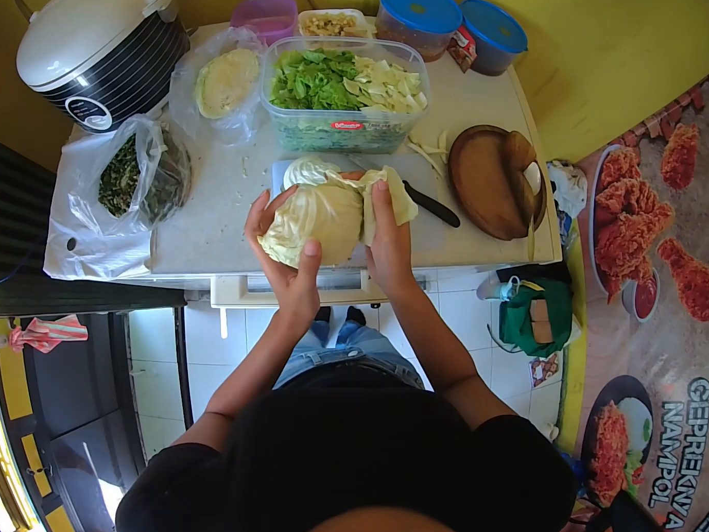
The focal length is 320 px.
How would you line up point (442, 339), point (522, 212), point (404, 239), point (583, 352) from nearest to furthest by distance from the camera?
point (404, 239), point (442, 339), point (522, 212), point (583, 352)

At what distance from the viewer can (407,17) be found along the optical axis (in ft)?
1.31

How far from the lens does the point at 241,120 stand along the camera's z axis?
42.2 cm

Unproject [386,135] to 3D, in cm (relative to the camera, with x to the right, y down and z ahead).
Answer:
(4.7, -17.3, 39.8)

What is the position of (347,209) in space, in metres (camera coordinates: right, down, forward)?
(-0.006, -0.053, 0.293)

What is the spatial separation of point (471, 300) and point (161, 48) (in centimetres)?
147.0

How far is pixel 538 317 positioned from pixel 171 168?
4.645 ft

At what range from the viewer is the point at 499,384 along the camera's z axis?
4.655ft

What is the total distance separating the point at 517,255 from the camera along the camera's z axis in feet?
1.55

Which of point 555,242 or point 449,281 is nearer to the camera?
point 555,242

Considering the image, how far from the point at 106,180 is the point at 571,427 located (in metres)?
2.10

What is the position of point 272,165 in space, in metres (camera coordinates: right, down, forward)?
(-0.117, -0.148, 0.435)

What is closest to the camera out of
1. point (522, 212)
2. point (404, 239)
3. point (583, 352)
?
point (404, 239)

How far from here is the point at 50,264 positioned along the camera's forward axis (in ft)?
1.17

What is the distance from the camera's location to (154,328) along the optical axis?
1215mm

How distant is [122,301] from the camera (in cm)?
76.4

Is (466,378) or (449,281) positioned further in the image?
(449,281)

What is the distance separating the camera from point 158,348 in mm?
1217

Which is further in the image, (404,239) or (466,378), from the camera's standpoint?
(466,378)

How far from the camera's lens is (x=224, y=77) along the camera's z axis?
1.265 feet

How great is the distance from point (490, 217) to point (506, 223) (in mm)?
36

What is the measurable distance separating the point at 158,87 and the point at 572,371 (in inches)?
78.81

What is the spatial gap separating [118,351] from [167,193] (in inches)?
45.00
